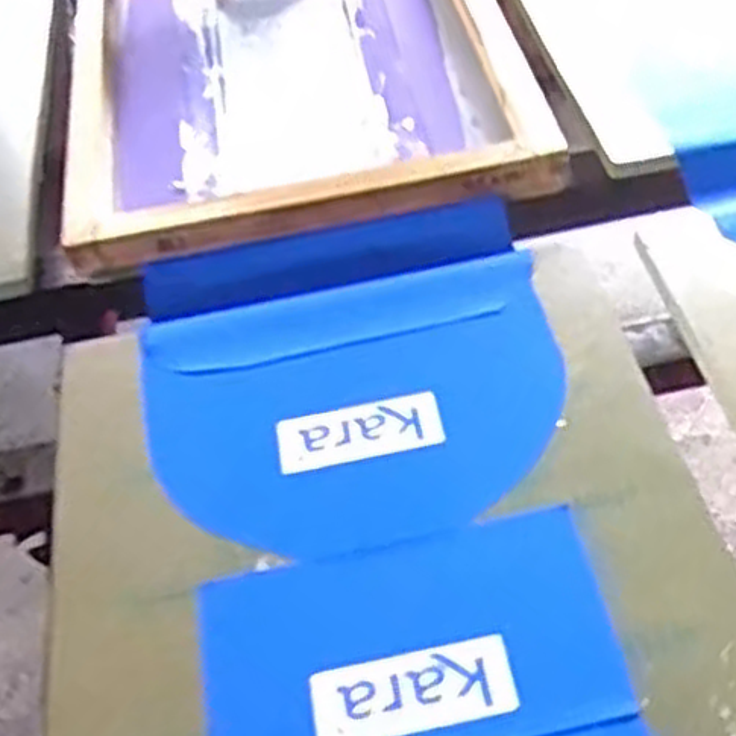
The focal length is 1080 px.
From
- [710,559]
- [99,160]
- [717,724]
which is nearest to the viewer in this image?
[717,724]

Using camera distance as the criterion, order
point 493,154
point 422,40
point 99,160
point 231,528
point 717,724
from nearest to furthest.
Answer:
point 717,724
point 231,528
point 493,154
point 99,160
point 422,40

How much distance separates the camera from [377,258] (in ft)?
3.235

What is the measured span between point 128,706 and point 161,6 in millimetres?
940

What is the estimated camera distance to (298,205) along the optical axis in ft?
3.300

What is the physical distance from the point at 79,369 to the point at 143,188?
247mm

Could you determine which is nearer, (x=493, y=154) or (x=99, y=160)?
(x=493, y=154)

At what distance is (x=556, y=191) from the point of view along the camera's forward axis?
1044 mm

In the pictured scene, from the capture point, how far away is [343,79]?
1.179 m

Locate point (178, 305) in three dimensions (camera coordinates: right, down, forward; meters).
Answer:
(-0.171, -0.056, 0.983)

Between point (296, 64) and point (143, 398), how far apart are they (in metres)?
0.538

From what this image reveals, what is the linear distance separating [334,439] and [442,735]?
0.806ft

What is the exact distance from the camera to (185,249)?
3.275 ft

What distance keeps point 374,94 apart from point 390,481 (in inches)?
20.99

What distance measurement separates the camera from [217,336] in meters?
0.905

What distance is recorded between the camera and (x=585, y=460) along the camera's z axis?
2.512ft

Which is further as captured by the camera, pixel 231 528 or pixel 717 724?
pixel 231 528

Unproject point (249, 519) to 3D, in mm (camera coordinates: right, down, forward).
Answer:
(-83, 107, 767)

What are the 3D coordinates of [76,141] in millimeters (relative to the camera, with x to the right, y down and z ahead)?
(-300, -233, 1121)

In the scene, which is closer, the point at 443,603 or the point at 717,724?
the point at 717,724

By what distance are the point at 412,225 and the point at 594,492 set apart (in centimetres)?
35.1

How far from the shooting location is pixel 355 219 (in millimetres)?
1001

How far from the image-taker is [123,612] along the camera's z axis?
73.1 centimetres
